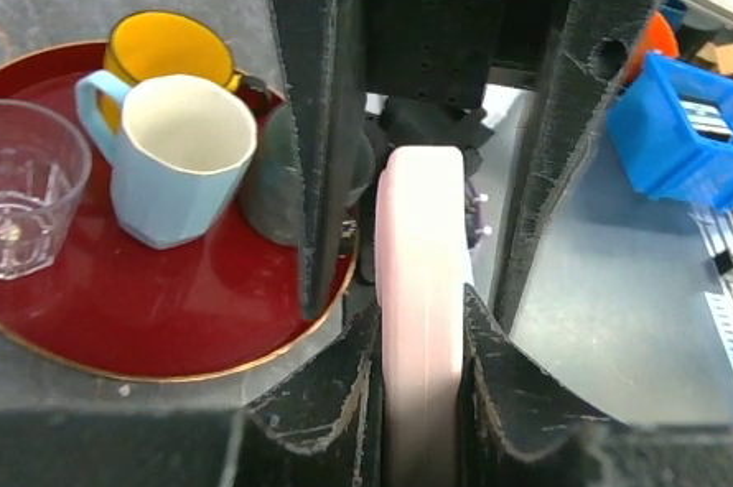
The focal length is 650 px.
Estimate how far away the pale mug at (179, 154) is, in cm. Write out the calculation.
Physical size: about 11.0 cm
Edges: (151, 79), (208, 230)
Apparent size = sqrt((208 - 151)^2 + (230 - 79)^2) = 161 px
Distance from the camera = focal length * physical size / apparent size = 650 * 11.0 / 161 = 44.4 cm
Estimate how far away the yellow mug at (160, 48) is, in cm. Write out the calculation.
Physical size: about 8.6 cm
Edges: (108, 45), (231, 53)
Apparent size = sqrt((231 - 108)^2 + (53 - 45)^2) = 123 px
Distance from the camera = focal length * physical size / apparent size = 650 * 8.6 / 123 = 45.4 cm
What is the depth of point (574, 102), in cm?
14.9
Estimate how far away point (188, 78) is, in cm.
42.8
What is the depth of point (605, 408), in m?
0.600
